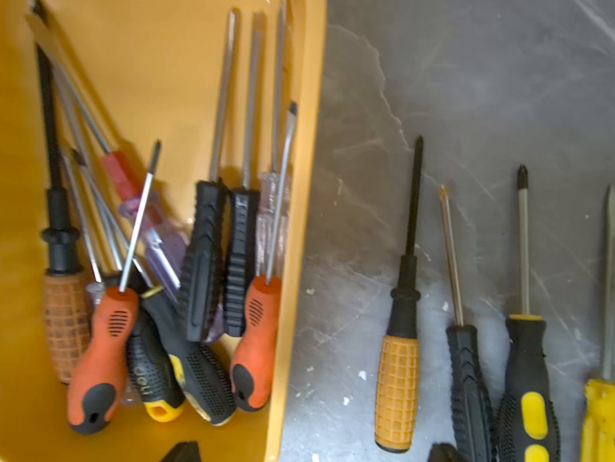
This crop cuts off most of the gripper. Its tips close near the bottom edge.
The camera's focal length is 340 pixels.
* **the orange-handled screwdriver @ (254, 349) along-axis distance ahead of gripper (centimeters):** 7.1
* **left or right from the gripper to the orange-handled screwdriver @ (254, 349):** left
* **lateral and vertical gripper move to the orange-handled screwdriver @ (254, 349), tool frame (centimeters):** left by 2.4, down by 2.2
